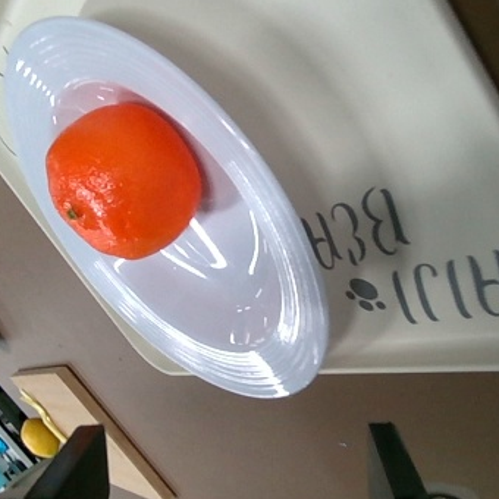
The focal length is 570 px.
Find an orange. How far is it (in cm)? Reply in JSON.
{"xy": [122, 172], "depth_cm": 25.1}
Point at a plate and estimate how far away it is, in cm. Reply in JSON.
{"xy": [228, 301], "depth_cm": 33.1}
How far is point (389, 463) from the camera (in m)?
0.130
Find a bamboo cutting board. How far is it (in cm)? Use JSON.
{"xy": [55, 386], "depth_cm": 77.0}
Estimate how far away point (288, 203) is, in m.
0.206
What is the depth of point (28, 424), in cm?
107.4
